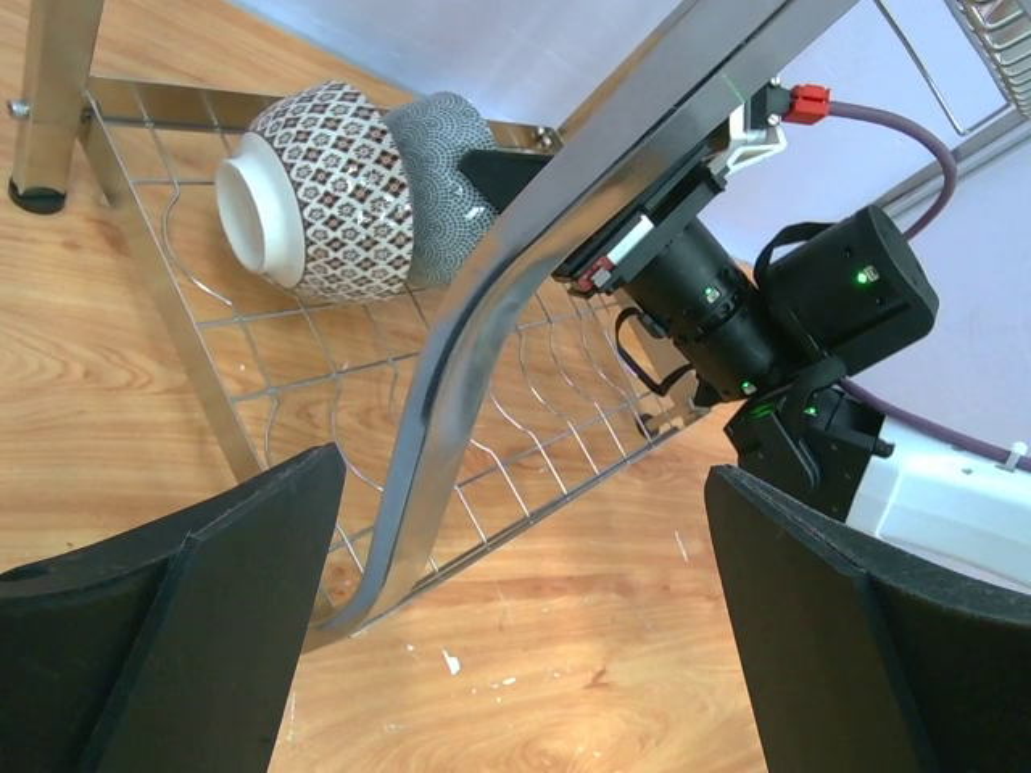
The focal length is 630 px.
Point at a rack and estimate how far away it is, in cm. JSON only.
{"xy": [477, 401], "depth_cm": 15.8}
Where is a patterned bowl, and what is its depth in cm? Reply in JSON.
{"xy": [313, 186], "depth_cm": 28.0}
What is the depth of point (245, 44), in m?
0.463
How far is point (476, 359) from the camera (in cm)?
14.6
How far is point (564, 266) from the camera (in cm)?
32.7
